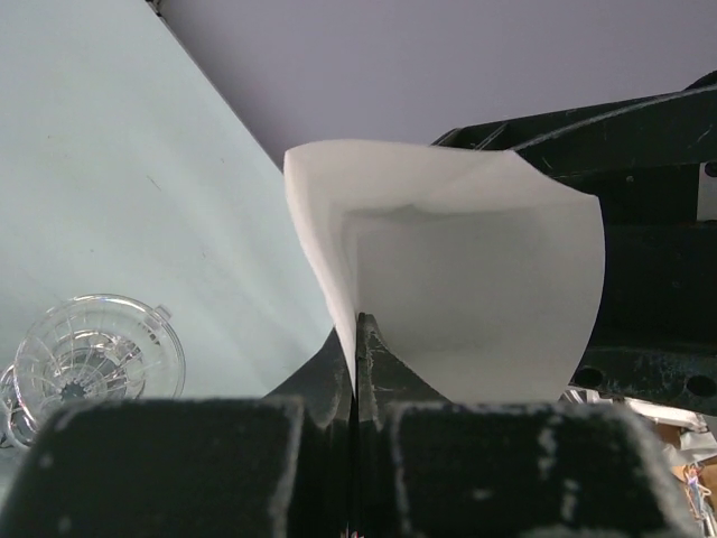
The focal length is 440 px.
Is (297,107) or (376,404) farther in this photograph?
(297,107)

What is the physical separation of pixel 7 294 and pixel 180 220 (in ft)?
0.73

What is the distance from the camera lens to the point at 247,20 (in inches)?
29.92

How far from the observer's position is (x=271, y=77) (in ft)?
2.60

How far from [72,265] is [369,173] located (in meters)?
0.46

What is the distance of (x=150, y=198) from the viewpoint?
577mm

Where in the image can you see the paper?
[449,280]

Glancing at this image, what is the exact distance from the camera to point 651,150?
0.14 metres

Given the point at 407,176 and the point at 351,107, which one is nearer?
the point at 407,176

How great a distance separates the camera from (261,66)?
79.0cm

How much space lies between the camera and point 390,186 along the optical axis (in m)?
0.14

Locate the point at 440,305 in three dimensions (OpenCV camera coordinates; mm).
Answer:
(28, 12, 155)

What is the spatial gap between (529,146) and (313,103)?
0.71m

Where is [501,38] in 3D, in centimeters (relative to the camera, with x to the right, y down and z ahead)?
(20.1, -33.7, 62.7)

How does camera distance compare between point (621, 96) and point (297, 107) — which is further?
point (297, 107)

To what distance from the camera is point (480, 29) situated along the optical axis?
2.082ft

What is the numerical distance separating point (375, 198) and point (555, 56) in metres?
0.60

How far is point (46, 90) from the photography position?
53.3 centimetres
